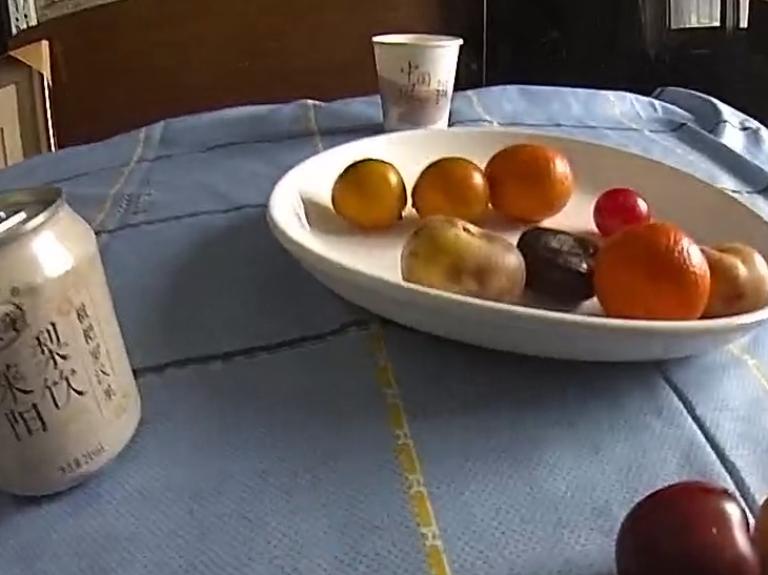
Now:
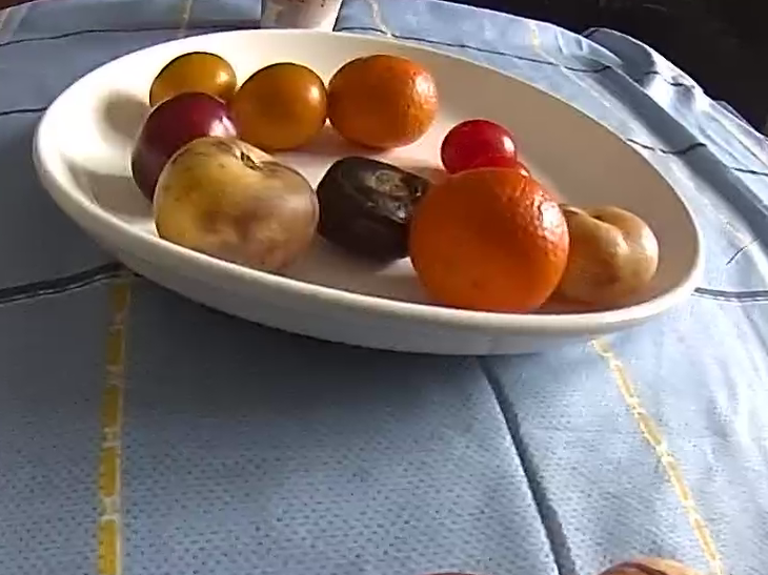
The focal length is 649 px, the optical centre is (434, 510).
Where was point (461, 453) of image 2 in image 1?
[659, 430]
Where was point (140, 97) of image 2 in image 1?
[321, 198]
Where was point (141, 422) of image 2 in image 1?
[419, 426]
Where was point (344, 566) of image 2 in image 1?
[598, 508]
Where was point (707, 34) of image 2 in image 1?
[754, 68]
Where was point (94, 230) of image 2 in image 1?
[352, 292]
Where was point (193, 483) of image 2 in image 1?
[474, 462]
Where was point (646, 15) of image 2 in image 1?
[694, 60]
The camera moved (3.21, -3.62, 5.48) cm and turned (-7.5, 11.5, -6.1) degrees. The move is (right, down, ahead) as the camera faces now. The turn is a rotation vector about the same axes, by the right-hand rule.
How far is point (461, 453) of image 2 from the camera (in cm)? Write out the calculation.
Match in image 1: (659, 430)
Lens distortion: too large to triangulate
Depth by eye ≈ 17.2 cm
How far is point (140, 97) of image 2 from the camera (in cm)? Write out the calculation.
Match in image 1: (321, 198)
Lens distortion: too large to triangulate
Depth by eye ≈ 21.5 cm
